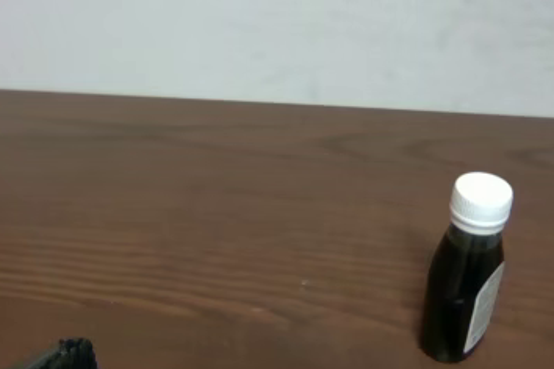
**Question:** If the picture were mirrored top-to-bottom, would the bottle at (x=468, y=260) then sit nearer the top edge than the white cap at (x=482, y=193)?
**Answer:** yes

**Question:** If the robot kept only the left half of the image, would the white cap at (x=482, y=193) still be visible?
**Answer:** no

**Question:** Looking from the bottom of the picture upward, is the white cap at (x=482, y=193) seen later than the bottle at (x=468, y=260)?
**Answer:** yes

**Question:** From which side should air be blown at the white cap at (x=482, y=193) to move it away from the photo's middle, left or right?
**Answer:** left

